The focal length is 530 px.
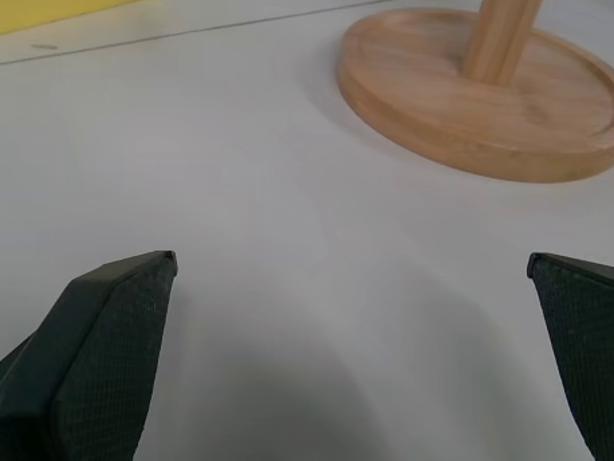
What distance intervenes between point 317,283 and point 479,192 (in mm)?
75

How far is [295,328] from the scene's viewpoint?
12.8 cm

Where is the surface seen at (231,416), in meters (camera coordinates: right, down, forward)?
(-0.016, 0.038, 0.109)

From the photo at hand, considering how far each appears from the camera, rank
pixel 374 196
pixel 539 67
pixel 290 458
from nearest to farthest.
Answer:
pixel 290 458 < pixel 374 196 < pixel 539 67

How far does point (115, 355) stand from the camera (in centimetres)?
7.3

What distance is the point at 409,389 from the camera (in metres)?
0.119

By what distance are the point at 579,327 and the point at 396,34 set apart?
0.189m

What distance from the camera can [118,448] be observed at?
7.3 cm

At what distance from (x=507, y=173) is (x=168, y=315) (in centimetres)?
12.8

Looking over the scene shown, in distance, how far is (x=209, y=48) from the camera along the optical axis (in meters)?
0.234

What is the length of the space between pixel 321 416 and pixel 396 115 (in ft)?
0.394

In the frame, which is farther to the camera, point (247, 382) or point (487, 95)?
point (487, 95)

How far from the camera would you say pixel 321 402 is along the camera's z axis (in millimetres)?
115

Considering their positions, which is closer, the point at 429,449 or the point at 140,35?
the point at 429,449

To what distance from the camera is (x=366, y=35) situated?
0.238m

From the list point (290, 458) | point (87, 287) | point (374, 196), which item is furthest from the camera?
point (374, 196)

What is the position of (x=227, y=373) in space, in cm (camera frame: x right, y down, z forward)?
(-1.8, 3.1, 11.7)

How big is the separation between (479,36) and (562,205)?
7.6 cm

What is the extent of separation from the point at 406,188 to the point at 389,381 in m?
0.077

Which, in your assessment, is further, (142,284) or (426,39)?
(426,39)

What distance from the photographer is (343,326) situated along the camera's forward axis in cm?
13.0

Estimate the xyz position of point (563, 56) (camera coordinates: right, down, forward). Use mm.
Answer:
(121, -82, 248)

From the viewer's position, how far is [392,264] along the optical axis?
0.147 meters
